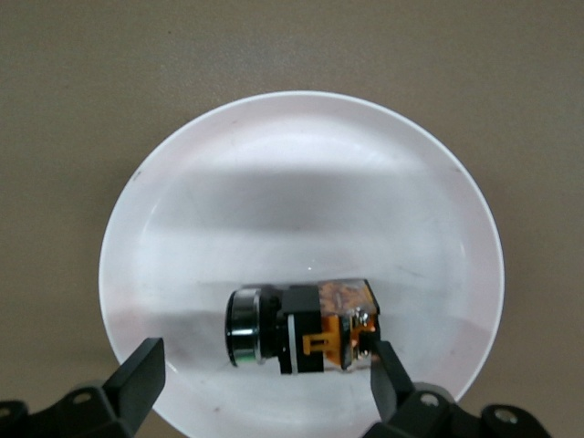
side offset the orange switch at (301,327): 0.5 inches right
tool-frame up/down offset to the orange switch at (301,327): 0.6 inches up
